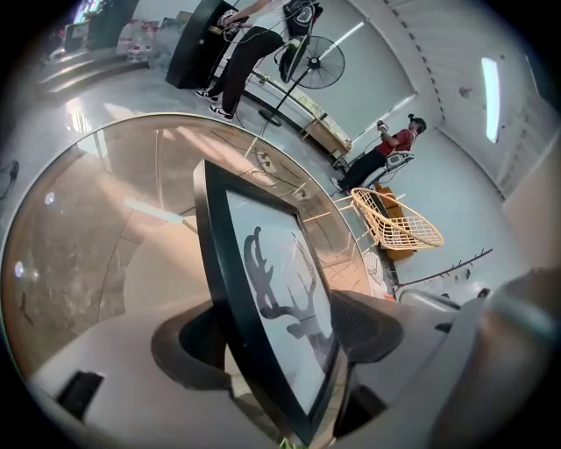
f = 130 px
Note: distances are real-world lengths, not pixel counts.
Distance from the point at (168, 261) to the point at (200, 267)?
About 0.08 m apart.
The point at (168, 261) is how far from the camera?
About 0.26 m.
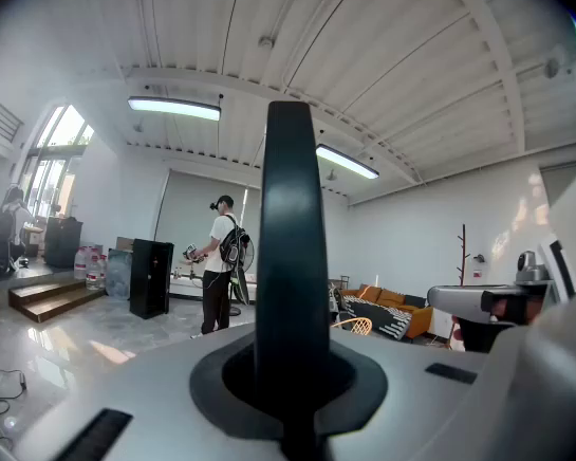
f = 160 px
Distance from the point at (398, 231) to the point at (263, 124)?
About 3.24 m apart.
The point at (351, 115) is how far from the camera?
About 1.77 m.
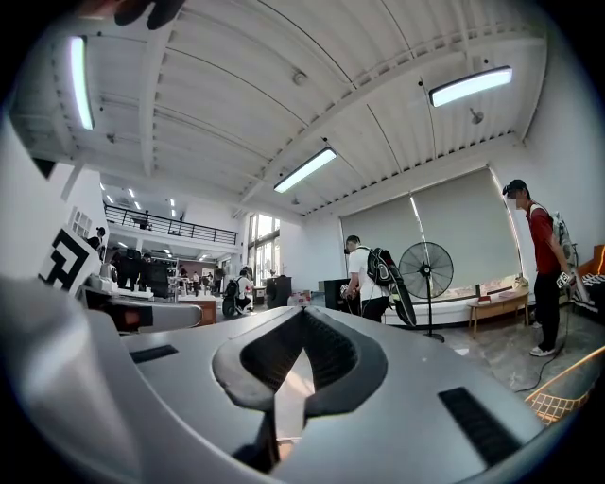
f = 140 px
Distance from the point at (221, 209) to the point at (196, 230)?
About 1.85 m apart.
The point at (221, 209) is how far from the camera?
About 7.50 m.
